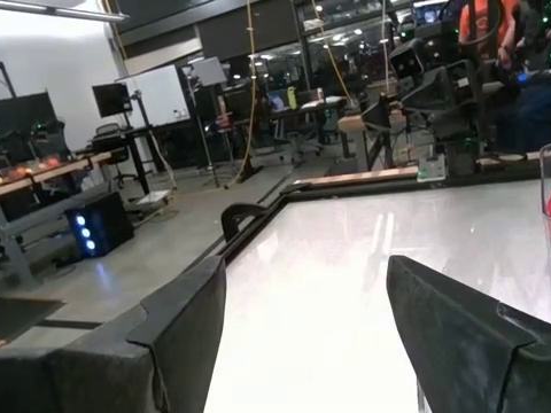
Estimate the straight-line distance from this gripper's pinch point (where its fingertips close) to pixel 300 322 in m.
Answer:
0.318

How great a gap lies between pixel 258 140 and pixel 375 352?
15.056 feet

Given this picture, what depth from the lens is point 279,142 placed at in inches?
191.90

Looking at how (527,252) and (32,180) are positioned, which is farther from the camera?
(32,180)

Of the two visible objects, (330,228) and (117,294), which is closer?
(330,228)

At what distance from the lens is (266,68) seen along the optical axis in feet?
14.557

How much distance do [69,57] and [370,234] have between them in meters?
4.885

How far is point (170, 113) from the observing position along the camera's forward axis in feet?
14.735

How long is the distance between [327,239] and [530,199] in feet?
1.043

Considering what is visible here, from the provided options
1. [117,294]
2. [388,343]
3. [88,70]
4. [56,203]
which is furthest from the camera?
[88,70]

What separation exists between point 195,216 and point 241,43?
87.63 inches

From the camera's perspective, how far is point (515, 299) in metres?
0.362

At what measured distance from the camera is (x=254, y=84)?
4303 mm

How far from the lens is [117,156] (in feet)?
12.641

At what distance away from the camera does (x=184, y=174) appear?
5398 millimetres

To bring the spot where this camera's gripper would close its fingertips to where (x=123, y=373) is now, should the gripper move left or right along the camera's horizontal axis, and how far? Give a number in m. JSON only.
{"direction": "left", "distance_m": 0.030}

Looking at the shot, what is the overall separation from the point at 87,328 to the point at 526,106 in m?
2.955

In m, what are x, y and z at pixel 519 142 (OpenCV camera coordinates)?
(1.547, -0.404, 2.354)

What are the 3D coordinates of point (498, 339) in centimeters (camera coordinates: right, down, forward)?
(3.7, 2.2, 6.1)

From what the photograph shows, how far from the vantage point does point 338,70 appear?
14.036 ft

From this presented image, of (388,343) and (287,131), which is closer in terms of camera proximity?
(388,343)

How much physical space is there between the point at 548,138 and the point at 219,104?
331.7 centimetres

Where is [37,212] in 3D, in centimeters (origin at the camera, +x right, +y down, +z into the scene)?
(-204.1, 5.4, 313.6)

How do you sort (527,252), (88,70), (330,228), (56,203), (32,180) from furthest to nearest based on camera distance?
1. (88,70)
2. (56,203)
3. (32,180)
4. (330,228)
5. (527,252)

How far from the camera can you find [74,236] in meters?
3.366

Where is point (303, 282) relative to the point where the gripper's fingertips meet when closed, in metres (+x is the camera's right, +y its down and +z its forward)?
(0.027, 0.080, 0.378)

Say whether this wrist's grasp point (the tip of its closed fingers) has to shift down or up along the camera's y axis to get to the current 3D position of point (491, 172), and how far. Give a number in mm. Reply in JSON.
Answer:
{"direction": "up", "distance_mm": 82}
